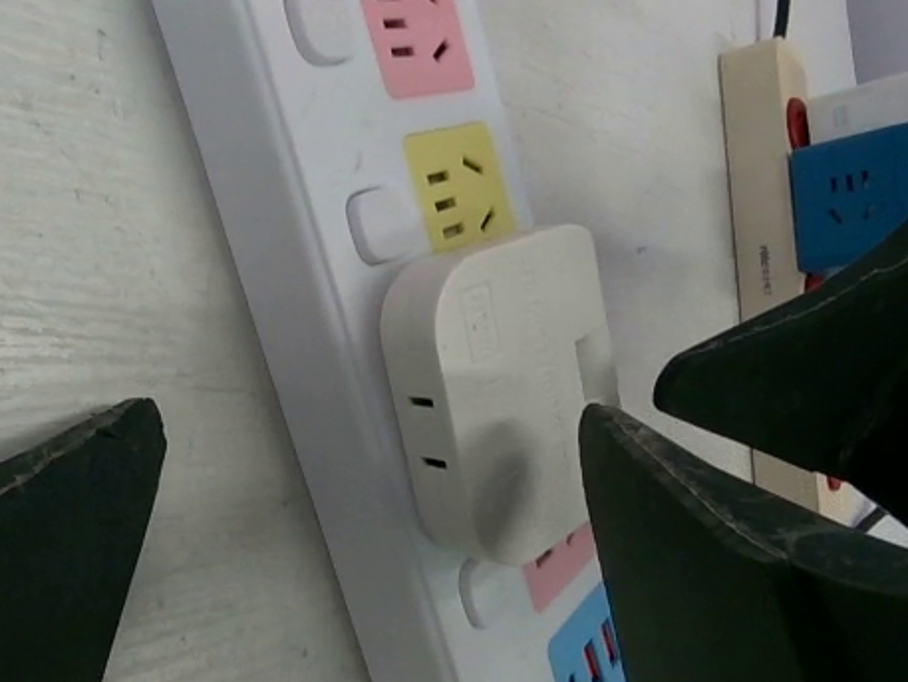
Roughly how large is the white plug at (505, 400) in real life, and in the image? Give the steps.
Actual size ≈ 6.5 cm
Endpoints: (479, 245), (532, 557)
Apparent size = √((532 − 479)² + (557 − 245)²) = 316 px
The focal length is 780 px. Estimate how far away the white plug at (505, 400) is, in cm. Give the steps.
Distance from the camera = focal length × actual size ÷ apparent size = 780 × 6.5 ÷ 316 = 16.0 cm
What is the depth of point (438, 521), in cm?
15.8
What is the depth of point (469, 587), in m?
0.170
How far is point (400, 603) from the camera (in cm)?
16.7
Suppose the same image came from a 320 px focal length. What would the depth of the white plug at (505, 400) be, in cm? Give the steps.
Distance from the camera = focal length × actual size ÷ apparent size = 320 × 6.5 ÷ 316 = 6.6 cm
